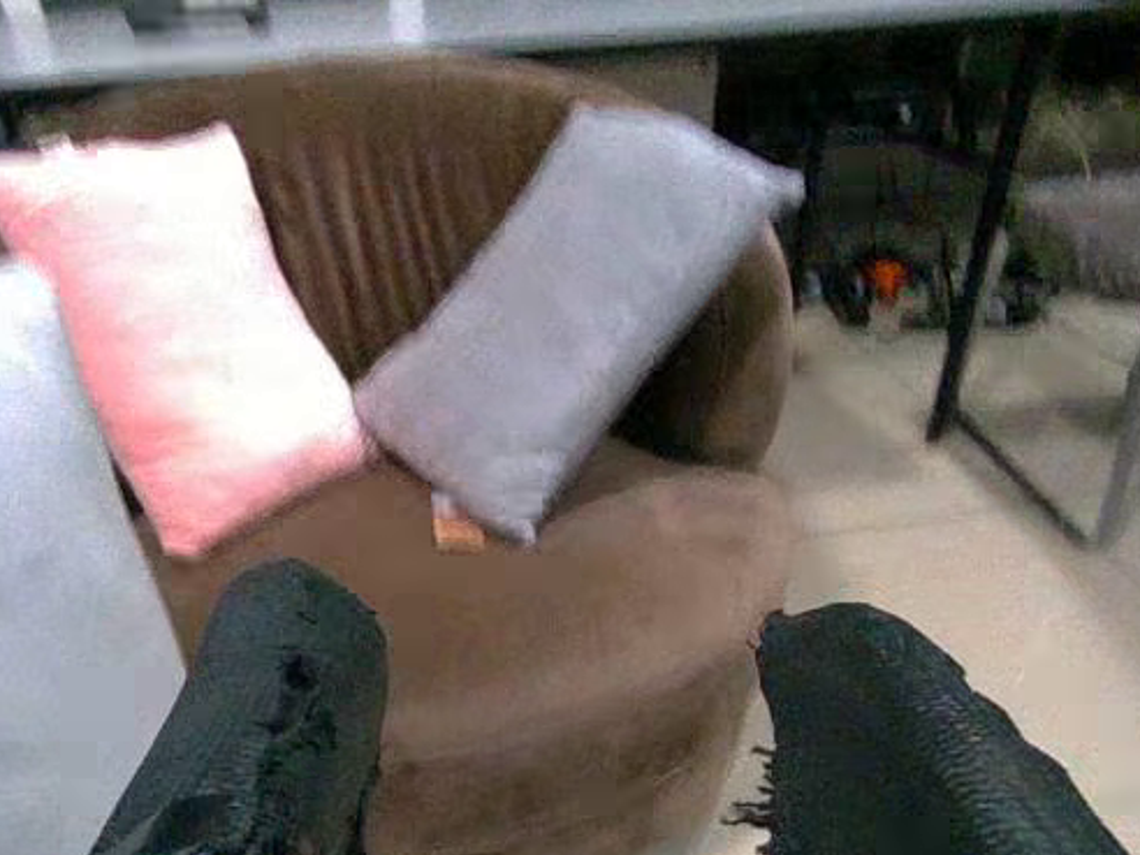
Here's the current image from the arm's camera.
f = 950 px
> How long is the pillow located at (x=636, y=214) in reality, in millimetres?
392
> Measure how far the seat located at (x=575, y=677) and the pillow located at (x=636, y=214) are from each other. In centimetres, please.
40.5
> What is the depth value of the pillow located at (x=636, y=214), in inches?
32.4
